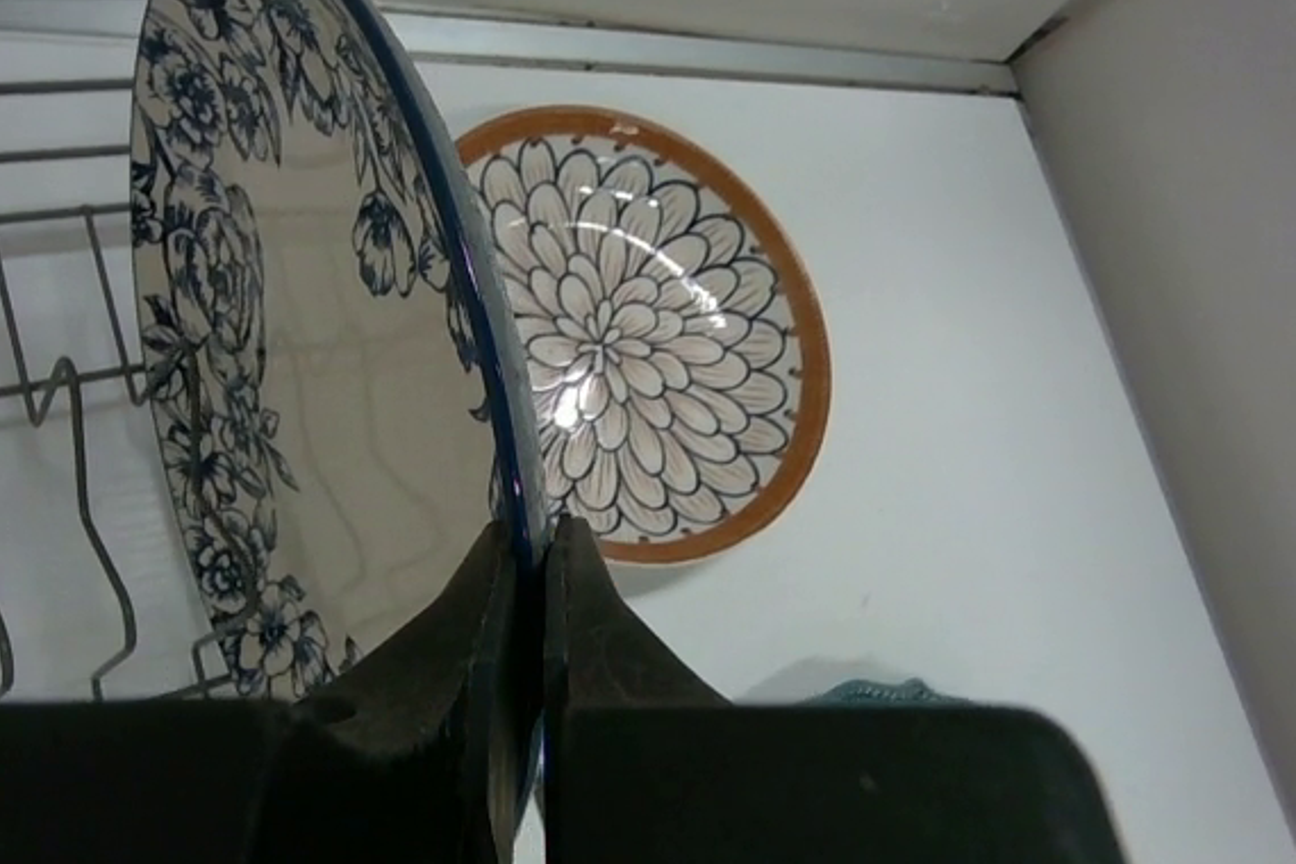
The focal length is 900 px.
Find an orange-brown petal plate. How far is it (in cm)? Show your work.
Location: (646, 362)
Opposite edges: (610, 112), (721, 549)
Span in the image = √((721 − 610)² + (549 − 112)²) = 451 px
Physical span ≈ 19.9 cm
Distance from the camera = focal length × physical span / span in the image = 900 × 19.9 / 451 = 39.7 cm
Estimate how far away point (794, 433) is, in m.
0.401
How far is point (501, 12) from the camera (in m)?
0.451
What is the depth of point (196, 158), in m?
0.225
